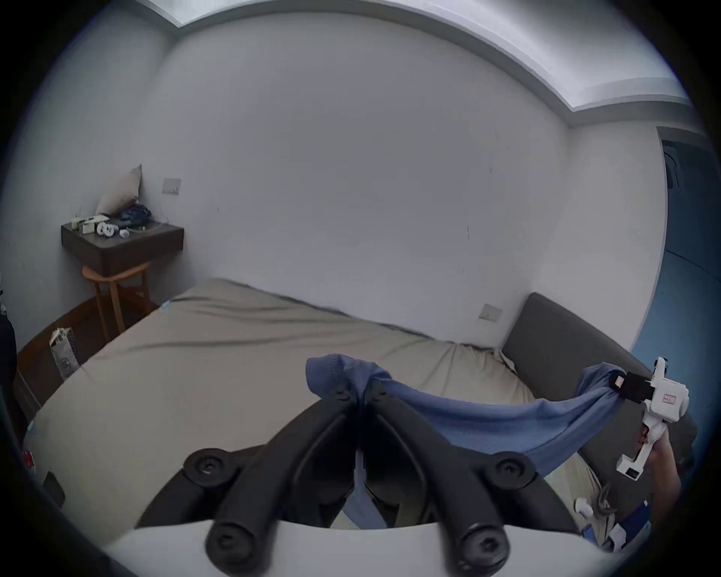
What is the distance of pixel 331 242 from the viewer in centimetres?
104.1

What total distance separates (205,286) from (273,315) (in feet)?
1.417

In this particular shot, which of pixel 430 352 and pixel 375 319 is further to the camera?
pixel 375 319

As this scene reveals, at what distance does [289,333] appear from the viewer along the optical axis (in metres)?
0.858

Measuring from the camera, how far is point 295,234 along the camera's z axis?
1.020m

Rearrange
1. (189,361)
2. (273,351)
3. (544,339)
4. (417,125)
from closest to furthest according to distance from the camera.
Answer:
(189,361)
(273,351)
(417,125)
(544,339)

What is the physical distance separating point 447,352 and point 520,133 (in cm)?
140.7

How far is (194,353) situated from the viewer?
0.548 metres

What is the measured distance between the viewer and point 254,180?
914mm

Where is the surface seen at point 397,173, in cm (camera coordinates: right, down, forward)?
(17.9, -56.1, 93.0)

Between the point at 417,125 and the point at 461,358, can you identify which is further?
the point at 461,358

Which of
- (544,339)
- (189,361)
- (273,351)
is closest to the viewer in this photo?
(189,361)

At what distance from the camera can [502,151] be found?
861 millimetres

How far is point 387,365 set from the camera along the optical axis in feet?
2.829

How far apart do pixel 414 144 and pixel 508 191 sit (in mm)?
600

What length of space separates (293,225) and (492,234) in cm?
107.5

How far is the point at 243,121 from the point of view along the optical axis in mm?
787

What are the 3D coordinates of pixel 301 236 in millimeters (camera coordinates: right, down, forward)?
(-299, -264, 1026)

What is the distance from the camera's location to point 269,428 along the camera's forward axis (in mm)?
445

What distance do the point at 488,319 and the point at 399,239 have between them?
31.16 inches

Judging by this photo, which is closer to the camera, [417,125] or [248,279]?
[417,125]

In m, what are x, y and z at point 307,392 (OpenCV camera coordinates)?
(-0.167, 0.323, 0.608)

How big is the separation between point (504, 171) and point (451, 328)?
39.02 inches
